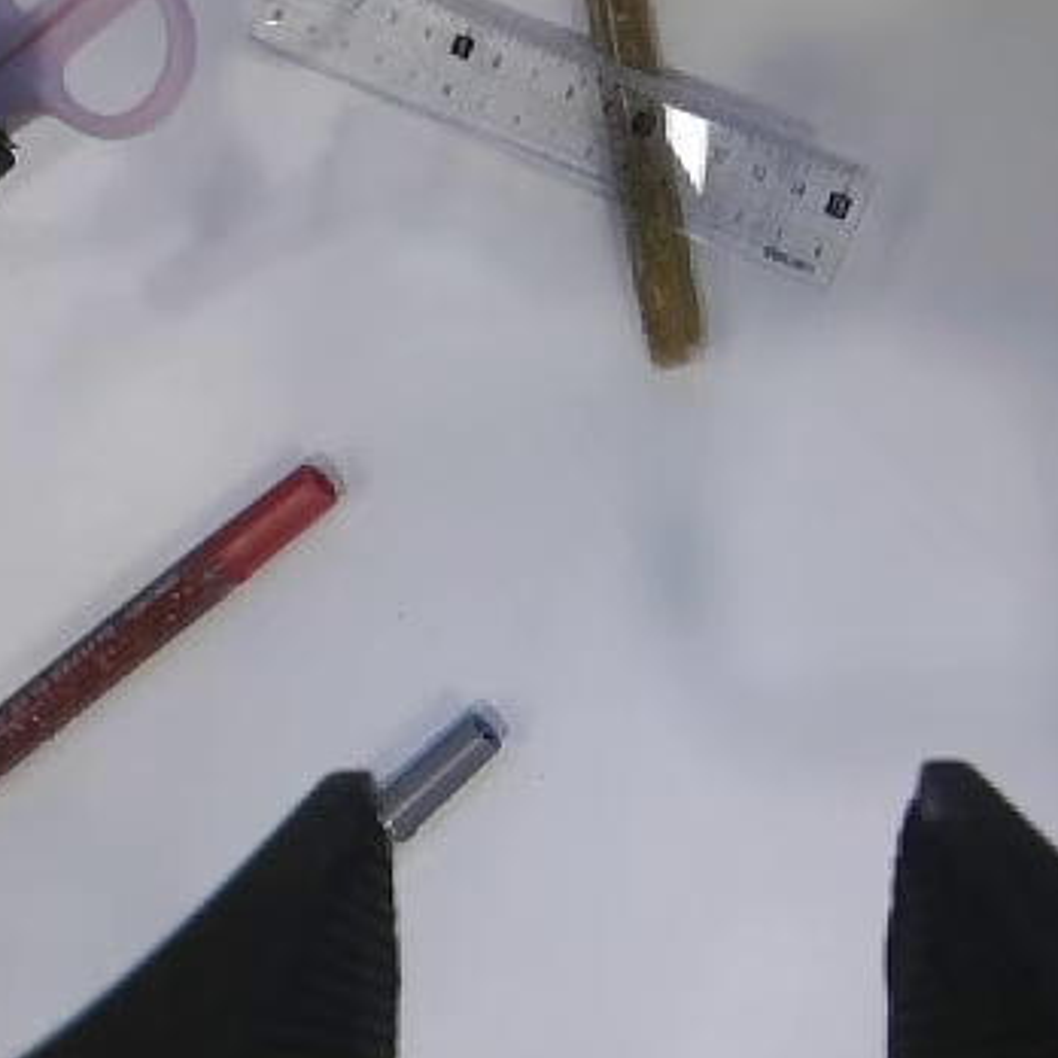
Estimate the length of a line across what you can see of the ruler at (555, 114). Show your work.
Real span ≈ 3.0 cm
Endpoints: (536, 160), (588, 41)
Apparent span = sqrt((588 - 536)^2 + (160 - 41)^2) = 130 px
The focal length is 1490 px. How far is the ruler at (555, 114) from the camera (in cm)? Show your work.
Depth = focal length * real span / apparent span = 1490 * 3.0 / 130 = 34.4 cm
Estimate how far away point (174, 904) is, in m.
0.38
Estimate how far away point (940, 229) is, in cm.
34.5
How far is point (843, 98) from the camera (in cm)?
34.9
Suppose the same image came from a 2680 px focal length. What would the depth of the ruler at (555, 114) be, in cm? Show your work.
Depth = focal length * real span / apparent span = 2680 * 3.0 / 130 = 61.8 cm
